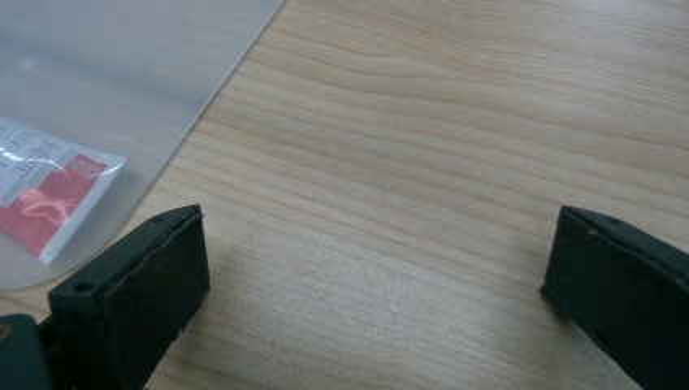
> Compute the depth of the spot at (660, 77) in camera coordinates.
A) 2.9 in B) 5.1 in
B
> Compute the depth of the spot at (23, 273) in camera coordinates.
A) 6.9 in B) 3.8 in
B
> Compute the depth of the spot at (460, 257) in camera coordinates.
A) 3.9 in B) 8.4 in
A
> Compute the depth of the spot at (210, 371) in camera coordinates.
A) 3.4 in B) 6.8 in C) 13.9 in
A
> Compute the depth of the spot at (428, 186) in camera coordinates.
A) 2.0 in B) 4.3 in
B
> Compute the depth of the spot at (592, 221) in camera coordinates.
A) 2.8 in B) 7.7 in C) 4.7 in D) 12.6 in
A
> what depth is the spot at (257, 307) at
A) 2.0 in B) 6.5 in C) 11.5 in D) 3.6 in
D
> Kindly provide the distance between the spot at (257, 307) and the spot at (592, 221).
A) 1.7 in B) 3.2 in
B
